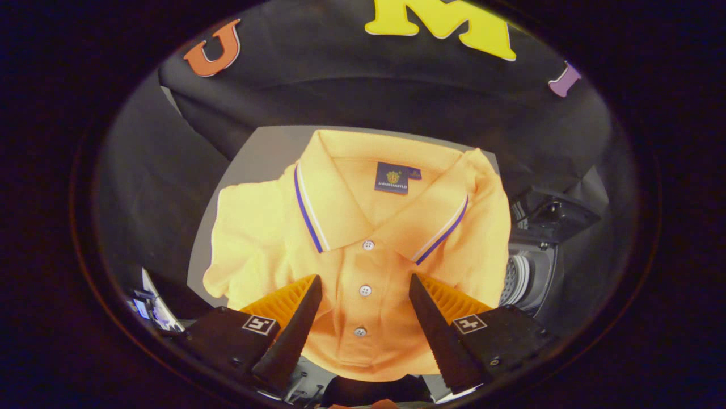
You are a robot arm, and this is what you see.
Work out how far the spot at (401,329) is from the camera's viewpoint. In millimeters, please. Approximately 109 mm.
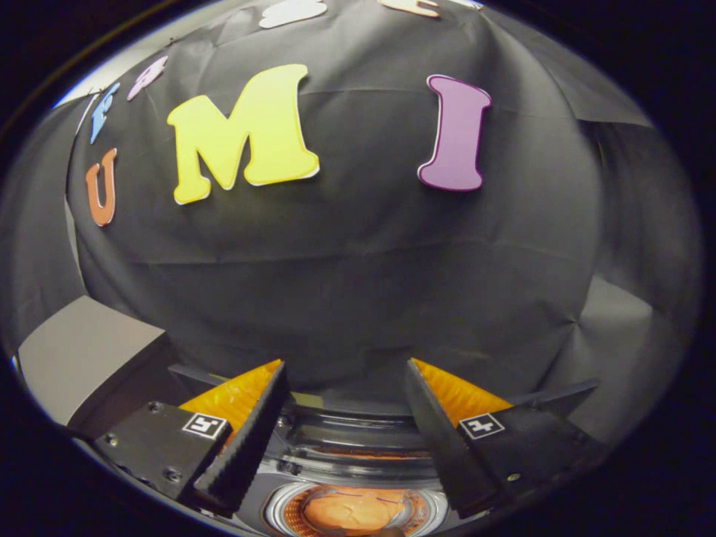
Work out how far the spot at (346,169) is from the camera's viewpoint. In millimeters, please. Approximately 395 mm.
